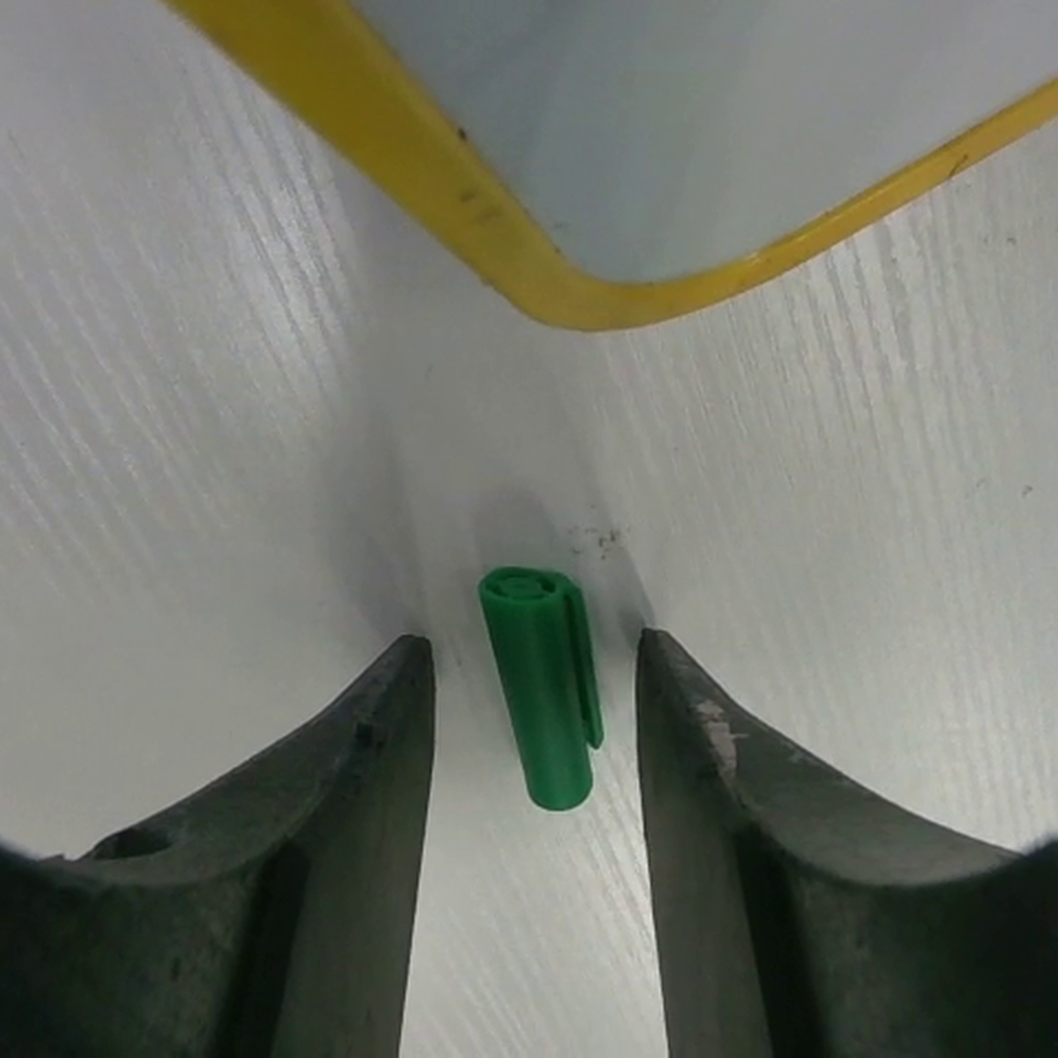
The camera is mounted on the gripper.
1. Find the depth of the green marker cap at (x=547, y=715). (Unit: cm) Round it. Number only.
14
